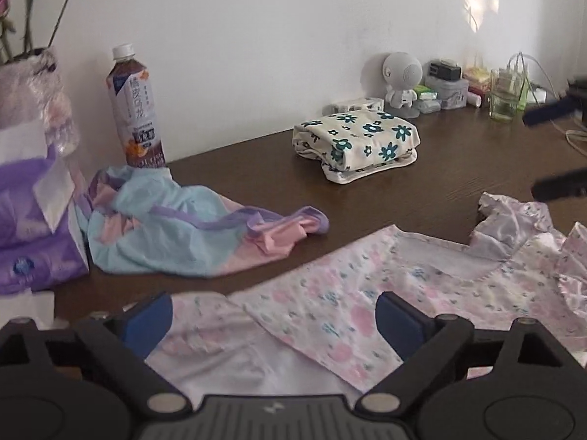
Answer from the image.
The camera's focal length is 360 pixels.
What's the overall length of the flower-print cloth at pixel <358, 144>?
A: 8.3 centimeters
B: 17.8 centimeters
B
If I'm looking through this camera, how far away is the vase?
A: 23.3 centimeters
B: 34.4 centimeters
B
how far is the vase at pixel <20, 91> from the flower-print cloth at pixel <358, 144> in real life
A: 13.0 centimeters
B: 6.9 centimeters
C: 24.3 centimeters
D: 45.5 centimeters
D
